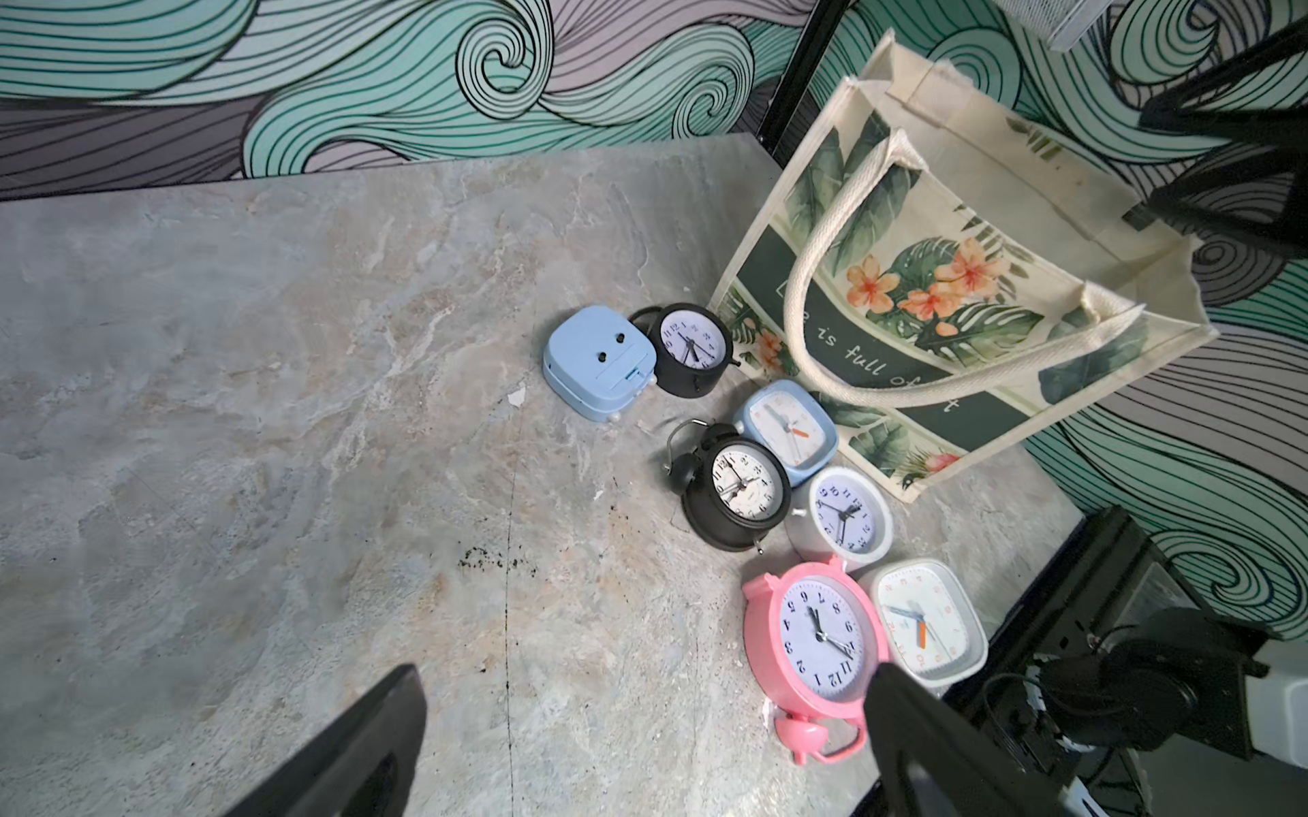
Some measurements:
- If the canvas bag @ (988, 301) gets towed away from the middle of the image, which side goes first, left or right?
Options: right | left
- right
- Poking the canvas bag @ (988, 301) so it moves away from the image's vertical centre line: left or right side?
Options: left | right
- left
